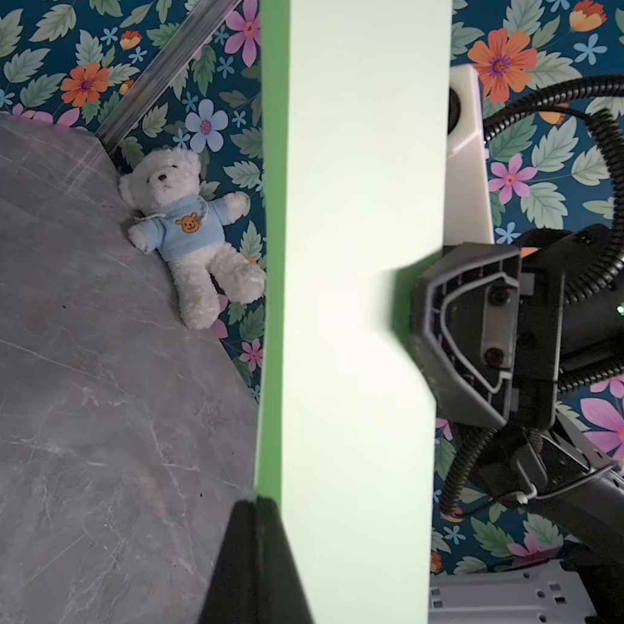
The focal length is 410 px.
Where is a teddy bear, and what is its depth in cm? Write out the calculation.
Position in the image: (181, 224)
Opposite edges: (147, 155), (245, 303)
Size in pixels = √((245 − 147)² + (303 − 155)²) = 178 px
Actual size ≈ 30.1 cm
Depth = focal length × actual size / size in pixels = 410 × 30.1 / 178 = 69.3 cm
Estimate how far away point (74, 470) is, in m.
0.425
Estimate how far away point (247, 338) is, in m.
0.816
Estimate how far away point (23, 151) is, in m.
0.604
